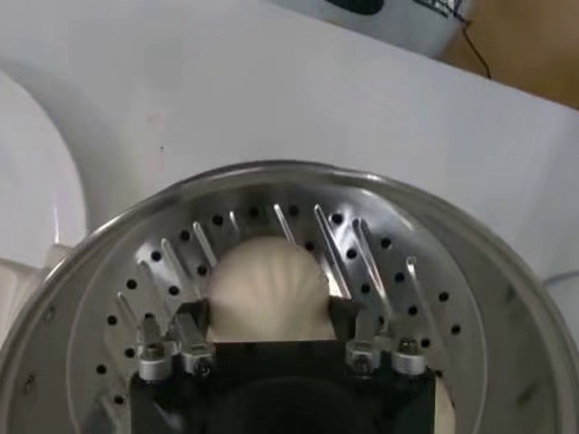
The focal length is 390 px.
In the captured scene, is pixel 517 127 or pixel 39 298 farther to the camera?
pixel 517 127

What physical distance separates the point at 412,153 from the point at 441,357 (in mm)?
203

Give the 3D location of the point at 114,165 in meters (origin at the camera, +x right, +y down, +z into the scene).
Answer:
(-0.170, -0.050, 0.367)

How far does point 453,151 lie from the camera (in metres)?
0.397

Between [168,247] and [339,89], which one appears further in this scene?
[339,89]

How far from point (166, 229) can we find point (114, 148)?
0.577ft

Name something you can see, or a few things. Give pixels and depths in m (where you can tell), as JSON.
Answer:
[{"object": "baozi", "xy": [269, 274]}, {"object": "perforated floor", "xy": [435, 295], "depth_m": 0.258}]

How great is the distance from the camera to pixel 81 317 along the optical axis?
227 mm

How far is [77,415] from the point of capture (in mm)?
235

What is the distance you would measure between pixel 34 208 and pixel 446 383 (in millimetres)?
382

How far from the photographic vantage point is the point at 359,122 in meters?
0.384

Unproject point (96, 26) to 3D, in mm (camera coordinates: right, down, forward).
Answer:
(-179, -176, 347)

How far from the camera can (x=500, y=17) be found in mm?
971

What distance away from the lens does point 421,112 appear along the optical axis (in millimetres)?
389

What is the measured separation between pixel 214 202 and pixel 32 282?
10.6cm

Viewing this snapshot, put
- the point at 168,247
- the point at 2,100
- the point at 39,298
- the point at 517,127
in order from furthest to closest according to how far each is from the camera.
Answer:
the point at 517,127, the point at 2,100, the point at 168,247, the point at 39,298

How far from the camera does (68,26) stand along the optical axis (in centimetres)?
34.4

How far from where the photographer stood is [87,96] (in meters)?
0.355
